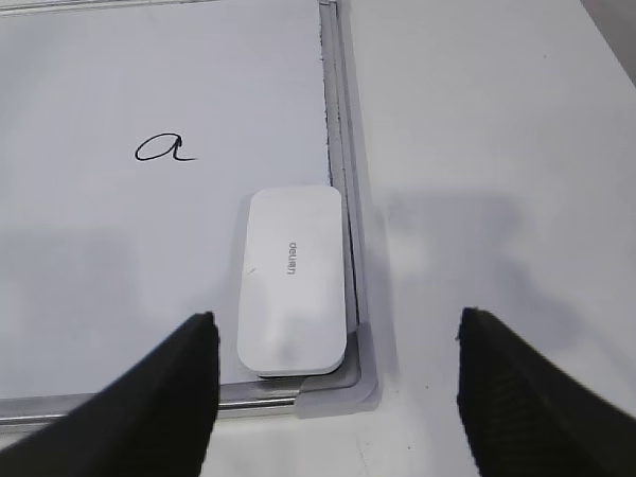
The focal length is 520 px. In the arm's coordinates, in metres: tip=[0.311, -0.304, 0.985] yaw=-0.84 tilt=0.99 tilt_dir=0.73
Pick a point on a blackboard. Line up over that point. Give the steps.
Blackboard: at (127, 276)
Spot straight below the gripper: (332, 471)
Gap right in the image: about -0.135 m
Gap up in the image: about 0.124 m
Image right, in the arm's axes = (cos(yaw), sin(yaw)) = (cos(-0.84), sin(-0.84)) = (0.667, -0.745)
Image up, in the arm's axes = (-sin(yaw), cos(yaw)) = (0.745, 0.667)
Move = gap right * image right + gap up * image up = -0.135 * (0.667, -0.745) + 0.124 * (0.745, 0.667) = (0.002, 0.183) m
Goal = tip + move = (0.311, -0.304) + (0.002, 0.183) = (0.313, -0.121) m
Distance to move = sqrt(0.002^2 + 0.183^2) = 0.183 m
Lined up already (within 0.02 m)? 0.183 >= 0.02, so no
